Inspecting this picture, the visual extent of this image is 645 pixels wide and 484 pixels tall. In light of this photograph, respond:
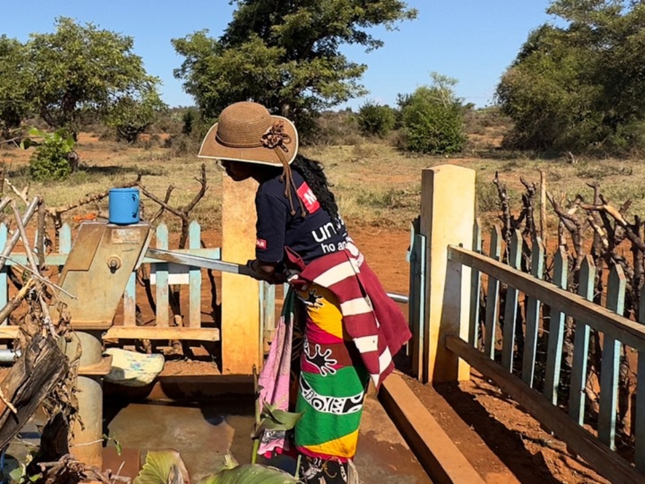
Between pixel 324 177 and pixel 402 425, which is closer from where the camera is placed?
pixel 324 177

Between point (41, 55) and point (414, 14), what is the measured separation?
41.6 ft

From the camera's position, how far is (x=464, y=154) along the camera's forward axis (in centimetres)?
2937

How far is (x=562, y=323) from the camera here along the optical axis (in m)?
3.16

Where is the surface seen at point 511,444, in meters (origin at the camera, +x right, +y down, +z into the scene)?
(0.85, 0.91, 3.57)

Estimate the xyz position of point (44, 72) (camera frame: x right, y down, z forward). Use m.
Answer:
(-6.82, -4.16, 19.94)

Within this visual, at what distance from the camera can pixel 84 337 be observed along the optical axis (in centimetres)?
274

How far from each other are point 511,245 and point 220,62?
2274 centimetres

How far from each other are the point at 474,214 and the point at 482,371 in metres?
0.87

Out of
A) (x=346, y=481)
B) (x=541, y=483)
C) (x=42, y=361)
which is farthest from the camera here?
(x=541, y=483)

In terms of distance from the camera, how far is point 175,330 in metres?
4.32

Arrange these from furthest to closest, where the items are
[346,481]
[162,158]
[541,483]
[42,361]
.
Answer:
[162,158] > [541,483] > [346,481] > [42,361]

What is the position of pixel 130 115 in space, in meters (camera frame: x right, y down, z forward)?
(-4.99, -3.28, 21.04)

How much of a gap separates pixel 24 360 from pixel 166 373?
267cm

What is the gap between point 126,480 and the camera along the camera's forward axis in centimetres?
229

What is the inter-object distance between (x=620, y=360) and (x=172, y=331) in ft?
7.48

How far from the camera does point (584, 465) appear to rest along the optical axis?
3.38 metres

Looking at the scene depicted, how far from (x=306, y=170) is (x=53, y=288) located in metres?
1.02

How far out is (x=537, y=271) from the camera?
3349mm

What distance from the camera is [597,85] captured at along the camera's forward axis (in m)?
27.3

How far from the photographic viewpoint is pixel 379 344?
265 cm

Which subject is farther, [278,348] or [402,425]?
[402,425]
